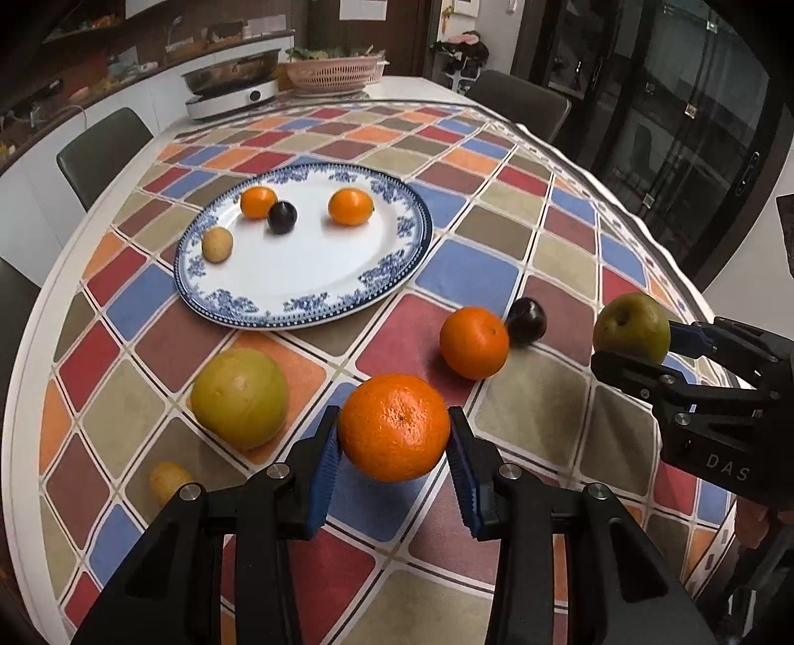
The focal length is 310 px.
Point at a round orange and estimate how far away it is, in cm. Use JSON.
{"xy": [392, 424], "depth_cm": 9.5}
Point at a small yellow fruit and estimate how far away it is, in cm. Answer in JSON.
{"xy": [169, 476], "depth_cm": 10.8}
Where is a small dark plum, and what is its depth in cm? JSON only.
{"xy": [525, 321], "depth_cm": 17.8}
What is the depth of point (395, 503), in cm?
13.5
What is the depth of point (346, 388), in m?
0.17
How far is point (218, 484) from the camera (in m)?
0.13
